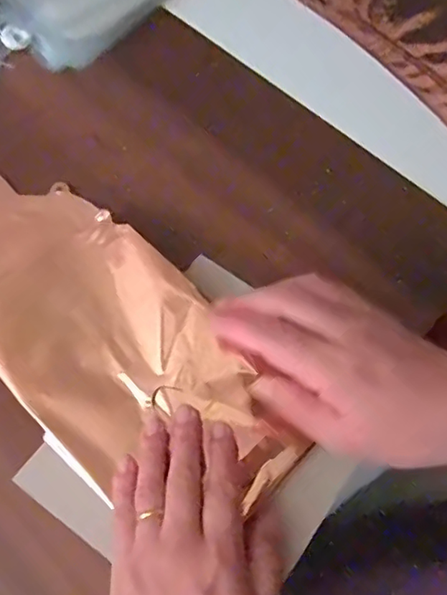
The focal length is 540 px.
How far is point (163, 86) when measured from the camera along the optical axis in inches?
17.97

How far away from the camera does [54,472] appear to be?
31.8 cm

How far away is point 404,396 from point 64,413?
0.653ft

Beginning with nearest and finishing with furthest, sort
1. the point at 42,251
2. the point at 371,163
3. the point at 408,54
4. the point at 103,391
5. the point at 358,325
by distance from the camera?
the point at 358,325 < the point at 103,391 < the point at 42,251 < the point at 371,163 < the point at 408,54

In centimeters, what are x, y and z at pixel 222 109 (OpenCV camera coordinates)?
(-0.1, -15.0, 44.5)

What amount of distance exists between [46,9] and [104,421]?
347 mm

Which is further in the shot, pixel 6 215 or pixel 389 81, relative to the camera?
pixel 389 81

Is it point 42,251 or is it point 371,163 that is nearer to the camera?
point 42,251

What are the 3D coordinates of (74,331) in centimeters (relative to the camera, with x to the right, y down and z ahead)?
(-9.7, 2.3, 35.2)

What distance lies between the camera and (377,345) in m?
0.27

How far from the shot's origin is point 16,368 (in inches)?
13.24

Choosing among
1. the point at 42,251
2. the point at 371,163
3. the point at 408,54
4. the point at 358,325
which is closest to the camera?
the point at 358,325

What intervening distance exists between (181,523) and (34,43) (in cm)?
39.8

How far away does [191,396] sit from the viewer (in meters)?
0.33

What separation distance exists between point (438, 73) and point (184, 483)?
387 mm

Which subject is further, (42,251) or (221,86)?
(221,86)

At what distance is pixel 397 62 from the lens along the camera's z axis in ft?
1.54

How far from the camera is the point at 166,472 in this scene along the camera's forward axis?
0.30 meters

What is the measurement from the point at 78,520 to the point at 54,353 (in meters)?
0.10

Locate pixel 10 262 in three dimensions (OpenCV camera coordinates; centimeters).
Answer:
(-14.7, -2.4, 37.2)

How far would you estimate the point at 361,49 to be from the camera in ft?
1.55

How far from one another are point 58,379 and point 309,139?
261mm

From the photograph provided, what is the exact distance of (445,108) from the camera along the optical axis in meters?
0.45
